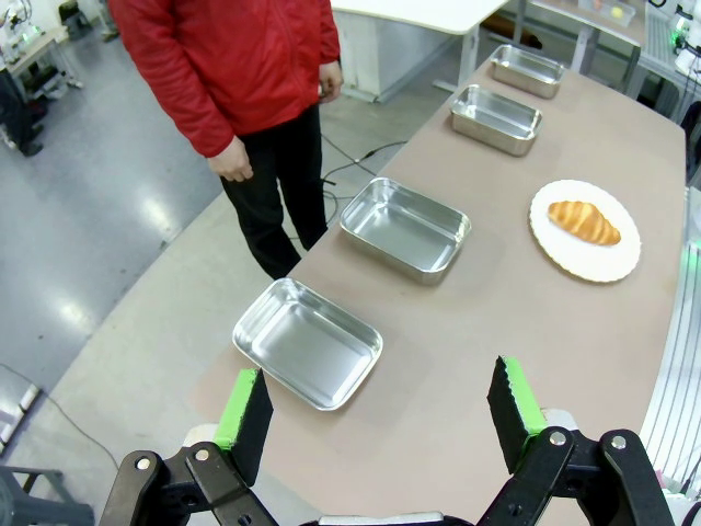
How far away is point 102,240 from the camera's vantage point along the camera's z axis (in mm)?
1929

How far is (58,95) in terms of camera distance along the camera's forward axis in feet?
10.045

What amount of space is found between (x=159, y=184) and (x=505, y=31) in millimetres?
2816

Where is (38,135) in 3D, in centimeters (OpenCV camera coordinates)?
(-291.8, -124.9, 274.2)

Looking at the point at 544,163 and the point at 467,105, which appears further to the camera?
the point at 467,105

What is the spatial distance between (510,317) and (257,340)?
37.4 centimetres

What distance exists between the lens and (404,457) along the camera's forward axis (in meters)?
0.469

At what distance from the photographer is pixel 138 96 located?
2.724 meters

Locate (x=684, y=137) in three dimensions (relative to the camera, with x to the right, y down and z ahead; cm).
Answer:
(89.9, -35.5, 75.6)

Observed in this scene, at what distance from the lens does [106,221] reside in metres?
2.003

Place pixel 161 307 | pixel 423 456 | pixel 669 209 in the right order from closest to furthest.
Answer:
pixel 423 456
pixel 669 209
pixel 161 307

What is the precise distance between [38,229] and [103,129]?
964mm

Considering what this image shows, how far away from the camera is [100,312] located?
5.523 feet

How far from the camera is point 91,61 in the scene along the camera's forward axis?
343.1 cm

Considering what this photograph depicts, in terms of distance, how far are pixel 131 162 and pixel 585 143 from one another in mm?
2492

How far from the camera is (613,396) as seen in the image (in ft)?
1.562

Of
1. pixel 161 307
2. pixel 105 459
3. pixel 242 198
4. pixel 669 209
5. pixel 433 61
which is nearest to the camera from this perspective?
pixel 669 209

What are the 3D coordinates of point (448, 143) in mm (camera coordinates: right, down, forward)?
(198, -255, 763)

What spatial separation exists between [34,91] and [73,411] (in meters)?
3.819

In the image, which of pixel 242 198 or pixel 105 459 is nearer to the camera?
pixel 242 198

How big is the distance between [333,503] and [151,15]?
2.560ft

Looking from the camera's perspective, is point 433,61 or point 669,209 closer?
point 669,209

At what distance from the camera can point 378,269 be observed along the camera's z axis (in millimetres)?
619
